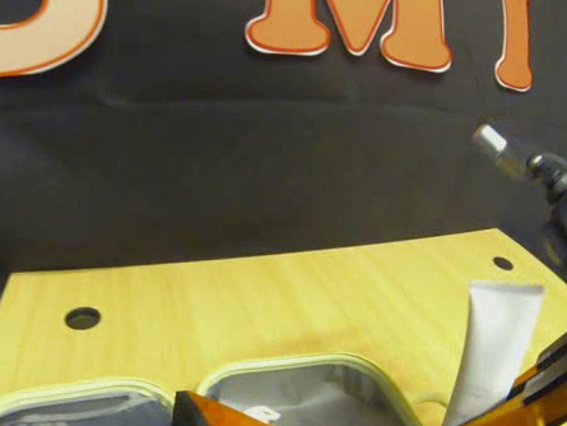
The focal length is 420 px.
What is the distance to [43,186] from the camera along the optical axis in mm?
518

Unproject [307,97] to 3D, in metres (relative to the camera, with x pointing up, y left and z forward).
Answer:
(0.184, -0.048, 0.582)

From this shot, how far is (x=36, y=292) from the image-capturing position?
23.12 inches

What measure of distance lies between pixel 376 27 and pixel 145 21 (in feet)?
1.075

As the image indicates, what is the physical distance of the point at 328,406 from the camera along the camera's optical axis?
469mm

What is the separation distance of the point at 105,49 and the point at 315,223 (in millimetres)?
487

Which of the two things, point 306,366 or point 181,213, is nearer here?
point 306,366

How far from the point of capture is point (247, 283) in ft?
2.404

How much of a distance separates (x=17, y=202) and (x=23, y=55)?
26.3cm

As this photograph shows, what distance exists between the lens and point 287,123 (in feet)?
1.968

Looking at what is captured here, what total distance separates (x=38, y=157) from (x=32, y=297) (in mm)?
287

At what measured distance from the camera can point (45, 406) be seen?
0.351 metres

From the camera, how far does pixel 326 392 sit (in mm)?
480

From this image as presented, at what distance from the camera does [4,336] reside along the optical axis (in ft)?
1.564

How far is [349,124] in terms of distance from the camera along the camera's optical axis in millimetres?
628

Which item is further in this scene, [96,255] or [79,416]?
[96,255]

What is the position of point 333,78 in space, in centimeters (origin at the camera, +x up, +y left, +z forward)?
(21.4, -9.0, 57.5)

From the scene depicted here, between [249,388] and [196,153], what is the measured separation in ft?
1.211

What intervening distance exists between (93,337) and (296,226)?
411mm

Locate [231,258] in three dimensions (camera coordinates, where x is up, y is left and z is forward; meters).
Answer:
(-0.097, 0.099, 0.774)
